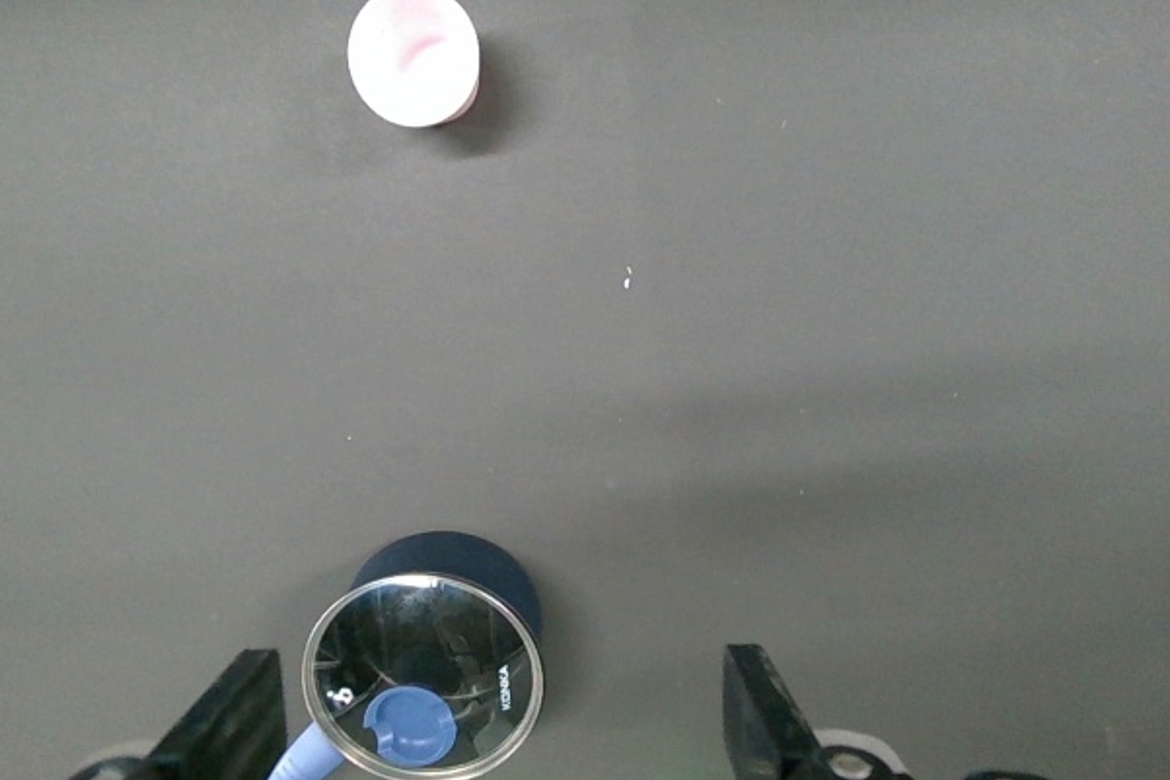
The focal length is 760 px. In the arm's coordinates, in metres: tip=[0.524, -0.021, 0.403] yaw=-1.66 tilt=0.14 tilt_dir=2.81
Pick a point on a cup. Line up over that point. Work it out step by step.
Cup: pixel (415, 57)
Going straight down, the gripper lands at: (556, 375)
Error right in the picture ≈ -0.078 m
Error up in the picture ≈ 0.207 m
Picture right, in the arm's axes = (cos(yaw), sin(yaw)) = (cos(-1.66), sin(-1.66)) = (-0.089, -0.996)
Picture up, in the arm's axes = (-sin(yaw), cos(yaw)) = (0.996, -0.089)
Move = error right × picture right + error up × picture up = -0.078 × (-0.089, -0.996) + 0.207 × (0.996, -0.089) = (0.213, 0.059) m
Goal = tip + move = (0.524, -0.021) + (0.213, 0.059) = (0.737, 0.038) m
Length of the move = √(0.213² + 0.059²) = 0.221 m
Lined up before the move (within 0.02 m)? 0.221 ≥ 0.02, so no
